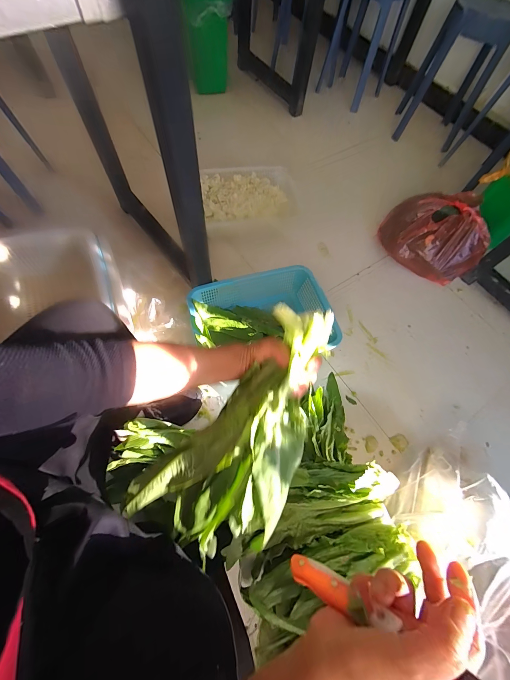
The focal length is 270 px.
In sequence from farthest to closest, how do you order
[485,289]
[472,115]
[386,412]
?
[472,115] > [485,289] > [386,412]

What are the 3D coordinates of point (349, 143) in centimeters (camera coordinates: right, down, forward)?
(48.9, -101.8, 137.9)

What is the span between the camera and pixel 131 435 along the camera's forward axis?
0.618 m

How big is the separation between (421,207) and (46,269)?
4.004 ft

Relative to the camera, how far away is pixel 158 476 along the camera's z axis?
1.274 ft

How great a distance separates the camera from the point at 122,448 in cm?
60.7

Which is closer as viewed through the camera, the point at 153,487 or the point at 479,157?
the point at 153,487

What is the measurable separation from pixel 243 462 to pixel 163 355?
17.9 cm

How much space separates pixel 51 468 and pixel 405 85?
245.7 centimetres

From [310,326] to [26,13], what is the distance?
17.13 inches

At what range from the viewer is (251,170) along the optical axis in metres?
1.046

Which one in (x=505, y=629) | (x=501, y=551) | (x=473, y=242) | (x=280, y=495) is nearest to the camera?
(x=280, y=495)

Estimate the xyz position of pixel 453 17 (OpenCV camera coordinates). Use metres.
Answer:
(0.828, -1.346, 1.108)

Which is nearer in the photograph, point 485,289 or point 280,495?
point 280,495

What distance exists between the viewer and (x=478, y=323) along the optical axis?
0.977 metres

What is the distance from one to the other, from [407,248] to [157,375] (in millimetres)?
989

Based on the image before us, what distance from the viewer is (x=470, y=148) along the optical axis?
1.409m

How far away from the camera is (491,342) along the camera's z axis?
94.8 cm

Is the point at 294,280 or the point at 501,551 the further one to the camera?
the point at 294,280

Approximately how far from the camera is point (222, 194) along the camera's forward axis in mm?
999

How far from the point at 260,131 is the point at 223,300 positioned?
1.012 meters

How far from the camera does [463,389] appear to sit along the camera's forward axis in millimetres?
876

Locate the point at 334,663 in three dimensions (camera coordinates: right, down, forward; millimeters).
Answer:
(54, 217, 178)
